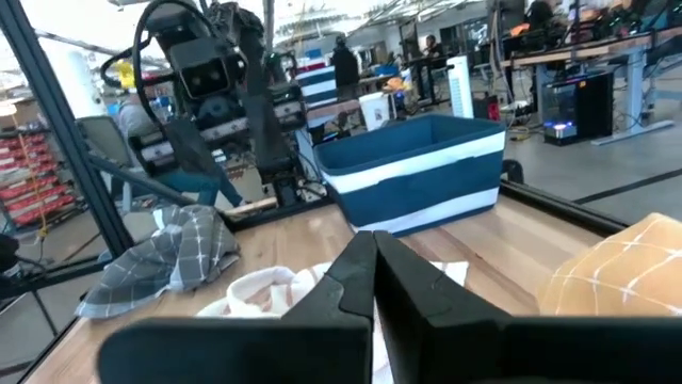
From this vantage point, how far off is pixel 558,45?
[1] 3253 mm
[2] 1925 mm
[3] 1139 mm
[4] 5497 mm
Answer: [1] 3253 mm
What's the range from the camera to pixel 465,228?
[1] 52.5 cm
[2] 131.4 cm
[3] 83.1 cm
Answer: [1] 52.5 cm
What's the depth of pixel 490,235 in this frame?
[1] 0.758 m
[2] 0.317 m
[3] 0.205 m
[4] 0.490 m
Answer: [4] 0.490 m
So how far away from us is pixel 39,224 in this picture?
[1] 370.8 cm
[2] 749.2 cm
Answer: [1] 370.8 cm
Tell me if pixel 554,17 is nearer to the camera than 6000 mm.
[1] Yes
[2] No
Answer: [1] Yes
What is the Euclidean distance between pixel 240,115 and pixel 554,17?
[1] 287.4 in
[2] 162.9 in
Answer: [2] 162.9 in
